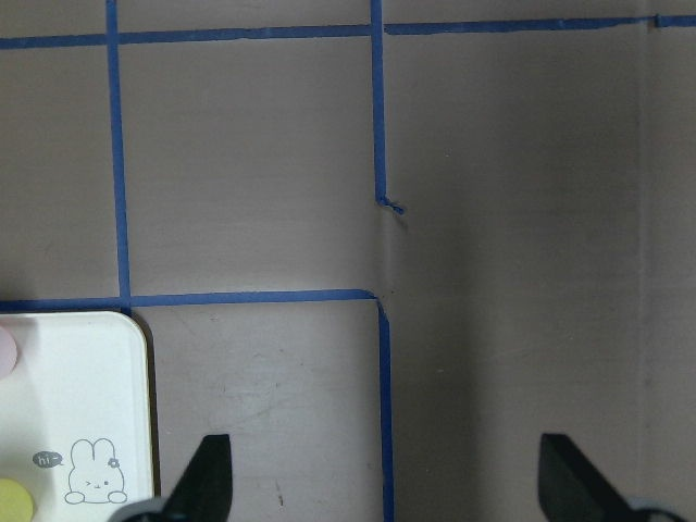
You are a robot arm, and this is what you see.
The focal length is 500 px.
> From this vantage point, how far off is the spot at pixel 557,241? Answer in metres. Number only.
0.464
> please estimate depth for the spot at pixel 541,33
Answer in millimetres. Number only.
454
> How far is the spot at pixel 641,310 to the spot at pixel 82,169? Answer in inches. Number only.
20.9
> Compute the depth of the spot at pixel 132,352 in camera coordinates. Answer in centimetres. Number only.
46.4
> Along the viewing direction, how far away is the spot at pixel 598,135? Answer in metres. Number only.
0.459
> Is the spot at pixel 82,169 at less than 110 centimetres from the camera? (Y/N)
Y
